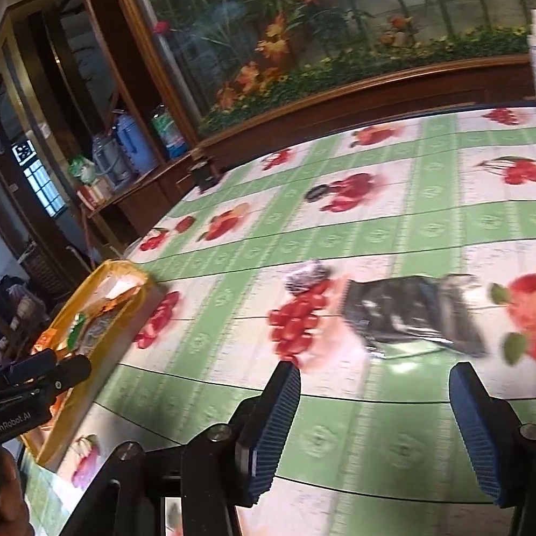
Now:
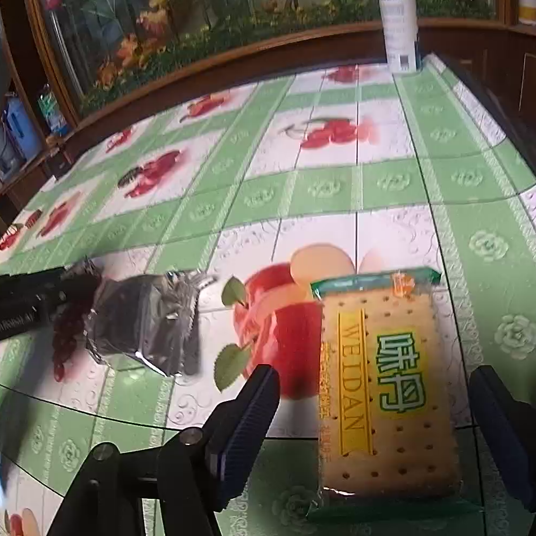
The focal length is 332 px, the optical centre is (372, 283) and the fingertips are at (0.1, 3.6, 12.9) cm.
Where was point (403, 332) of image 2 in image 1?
out of view
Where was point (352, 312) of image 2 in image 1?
out of view
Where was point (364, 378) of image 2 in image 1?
out of view
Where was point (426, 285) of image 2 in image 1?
out of view
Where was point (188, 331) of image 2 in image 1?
[474, 322]
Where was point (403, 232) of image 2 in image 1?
out of view
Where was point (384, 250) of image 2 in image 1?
out of view
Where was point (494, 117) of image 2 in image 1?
out of view
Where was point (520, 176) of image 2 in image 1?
out of view
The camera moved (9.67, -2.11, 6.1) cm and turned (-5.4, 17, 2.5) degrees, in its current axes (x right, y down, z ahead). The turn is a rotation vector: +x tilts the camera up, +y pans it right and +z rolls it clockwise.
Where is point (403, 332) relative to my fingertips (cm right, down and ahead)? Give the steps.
Match in image 1: out of view, so can't triangulate
Estimated depth ≈ 12.7 cm
Right of the camera = (x − centre x) × depth ÷ focal length = (403 − 372) × 12.7 ÷ 332 = 1.2 cm
Down from the camera = (y − centre y) × depth ÷ focal length = (332 − 283) × 12.7 ÷ 332 = 1.9 cm
Offset = (right, down, depth) − fingertips = (1.2, 1.9, 12.7) − (0.1, 3.6, 12.9) = (1.1, -1.7, -0.2) cm
Would the fingertips close on that exact spot? maybe
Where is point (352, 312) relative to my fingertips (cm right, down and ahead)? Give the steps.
Match in image 1: out of view, so can't triangulate
Estimated depth ≈ 13.6 cm
Right of the camera = (x − centre x) × depth ÷ focal length = (352 − 372) × 13.6 ÷ 332 = -0.8 cm
Down from the camera = (y − centre y) × depth ÷ focal length = (312 − 283) × 13.6 ÷ 332 = 1.2 cm
Offset = (right, down, depth) − fingertips = (-0.8, 1.2, 13.6) − (0.1, 3.6, 12.9) = (-0.9, -2.4, 0.7) cm
Would the fingertips close on that exact spot? no
